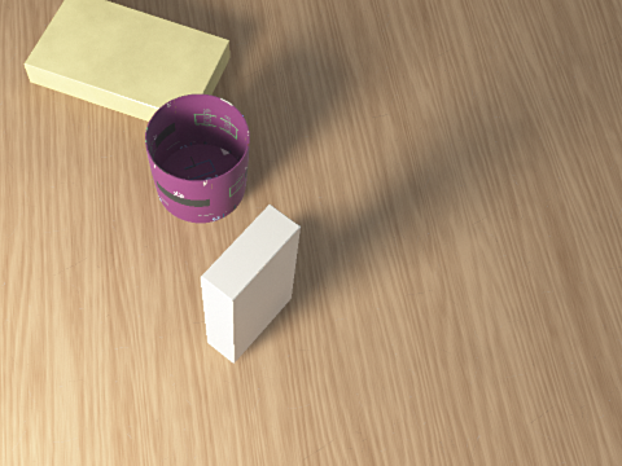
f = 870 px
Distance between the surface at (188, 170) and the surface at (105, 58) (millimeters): 157
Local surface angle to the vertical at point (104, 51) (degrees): 90
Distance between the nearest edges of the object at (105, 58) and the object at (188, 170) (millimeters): 12
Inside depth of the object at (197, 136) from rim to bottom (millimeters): 88
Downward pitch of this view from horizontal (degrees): 63
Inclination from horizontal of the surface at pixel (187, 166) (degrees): 0
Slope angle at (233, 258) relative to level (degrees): 0
